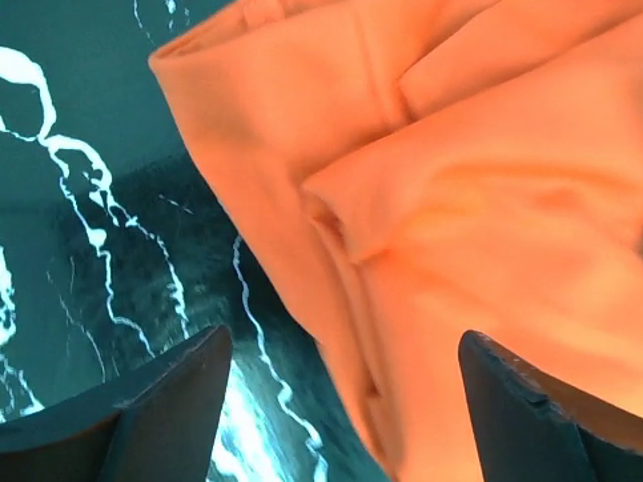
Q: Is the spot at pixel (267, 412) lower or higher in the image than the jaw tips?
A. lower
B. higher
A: A
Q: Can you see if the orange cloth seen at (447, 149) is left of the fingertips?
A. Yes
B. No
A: B
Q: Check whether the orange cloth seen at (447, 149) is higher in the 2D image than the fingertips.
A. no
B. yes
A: B
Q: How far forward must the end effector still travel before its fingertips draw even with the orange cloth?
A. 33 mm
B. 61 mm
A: B
